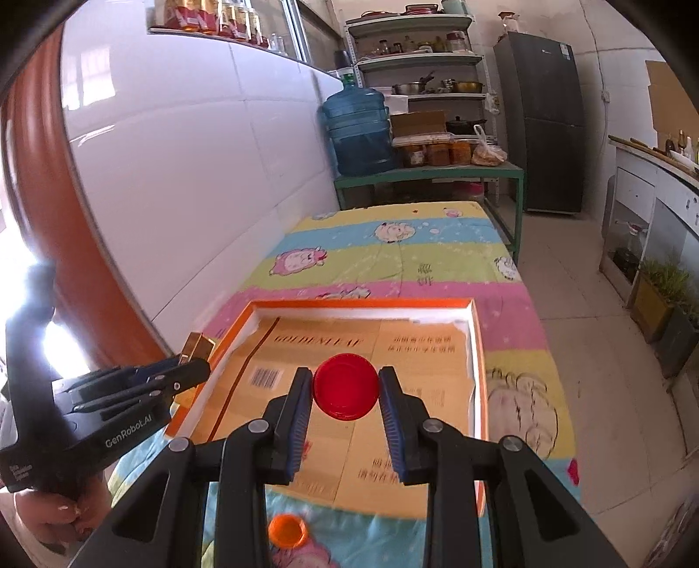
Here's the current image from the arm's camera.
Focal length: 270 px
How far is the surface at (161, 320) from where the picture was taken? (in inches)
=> About 13.2 inches.
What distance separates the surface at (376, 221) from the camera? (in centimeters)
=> The camera is 60.0 centimeters from the surface at (376, 221).
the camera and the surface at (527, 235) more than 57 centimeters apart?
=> Yes
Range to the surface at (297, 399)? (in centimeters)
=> I'd estimate 9.6 centimeters.
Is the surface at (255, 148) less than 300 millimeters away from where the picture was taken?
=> No
